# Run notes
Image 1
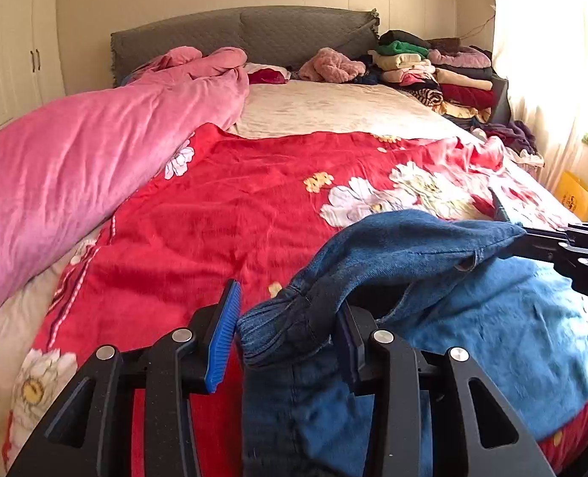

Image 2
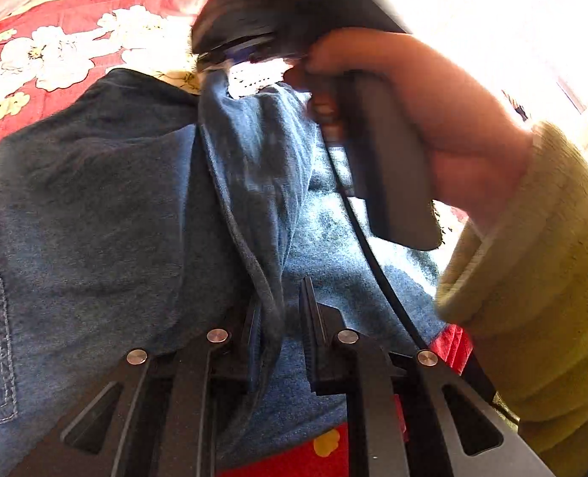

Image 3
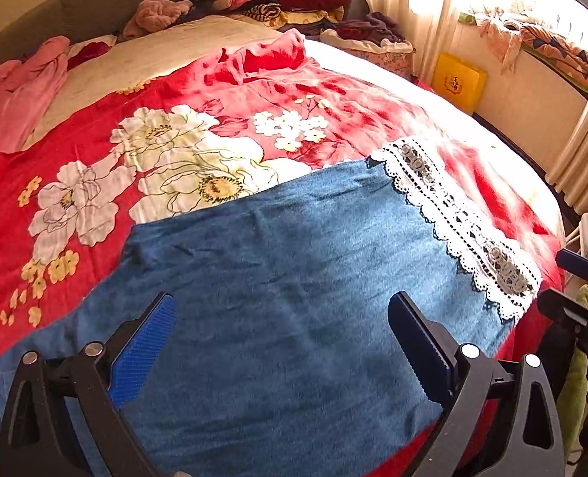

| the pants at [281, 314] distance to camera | 167 millimetres |
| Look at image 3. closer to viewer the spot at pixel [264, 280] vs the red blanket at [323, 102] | the spot at pixel [264, 280] |
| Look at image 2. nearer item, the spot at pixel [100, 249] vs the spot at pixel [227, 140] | the spot at pixel [100, 249] |
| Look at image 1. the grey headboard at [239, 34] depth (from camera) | 1441 millimetres |
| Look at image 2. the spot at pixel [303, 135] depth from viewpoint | 158 millimetres |
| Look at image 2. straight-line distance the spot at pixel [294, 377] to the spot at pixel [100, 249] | 97 millimetres |
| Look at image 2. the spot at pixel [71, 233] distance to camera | 78 millimetres |
